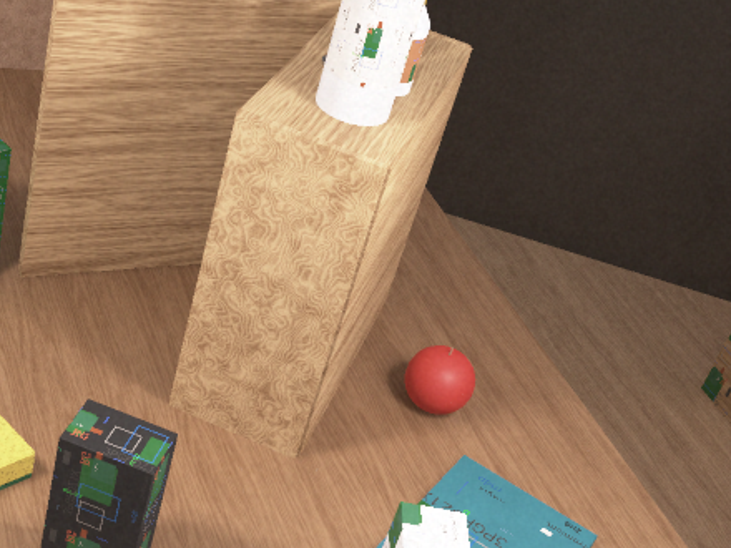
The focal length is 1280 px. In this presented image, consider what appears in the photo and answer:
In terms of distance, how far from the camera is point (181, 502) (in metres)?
1.293

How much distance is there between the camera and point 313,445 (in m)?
1.421

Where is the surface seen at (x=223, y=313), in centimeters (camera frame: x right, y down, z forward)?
(-14.9, 4.1, 132.9)

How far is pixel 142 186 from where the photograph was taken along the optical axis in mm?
1531

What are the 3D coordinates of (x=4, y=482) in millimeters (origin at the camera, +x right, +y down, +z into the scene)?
(-356, 205, 1234)

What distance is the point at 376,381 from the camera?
155.0 cm

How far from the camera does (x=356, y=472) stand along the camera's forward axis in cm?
140.4

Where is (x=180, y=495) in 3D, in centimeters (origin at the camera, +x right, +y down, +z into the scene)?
(-19.1, 22.9, 130.1)

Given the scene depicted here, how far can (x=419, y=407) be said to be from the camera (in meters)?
1.530

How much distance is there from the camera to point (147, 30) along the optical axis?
1.406 metres

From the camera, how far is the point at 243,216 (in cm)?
126.6

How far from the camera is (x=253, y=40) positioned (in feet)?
4.862
